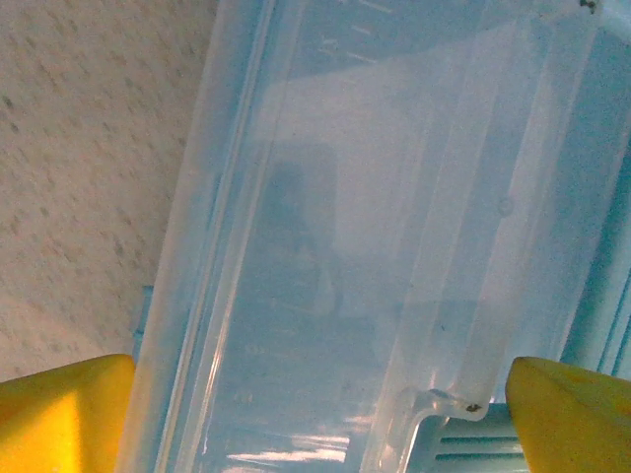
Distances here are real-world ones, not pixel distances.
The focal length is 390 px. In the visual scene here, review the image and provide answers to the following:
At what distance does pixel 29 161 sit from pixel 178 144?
0.070 metres

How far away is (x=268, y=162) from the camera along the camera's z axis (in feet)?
0.611

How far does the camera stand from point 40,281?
0.612 ft

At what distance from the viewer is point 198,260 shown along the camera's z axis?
0.609 feet

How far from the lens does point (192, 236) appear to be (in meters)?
0.187

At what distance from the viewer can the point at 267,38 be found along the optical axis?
18.3cm

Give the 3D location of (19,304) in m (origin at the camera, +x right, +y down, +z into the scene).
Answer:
(-0.145, 0.034, 0.186)

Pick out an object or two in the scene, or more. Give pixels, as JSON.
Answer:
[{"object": "clear lid", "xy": [374, 197]}]

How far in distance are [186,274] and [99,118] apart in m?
0.086

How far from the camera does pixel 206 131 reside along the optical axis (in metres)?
0.187

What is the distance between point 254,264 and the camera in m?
0.188

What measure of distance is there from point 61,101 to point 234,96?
81mm

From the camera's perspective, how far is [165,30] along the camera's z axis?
0.183 meters

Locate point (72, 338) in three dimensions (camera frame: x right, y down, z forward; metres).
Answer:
(-0.122, 0.052, 0.191)
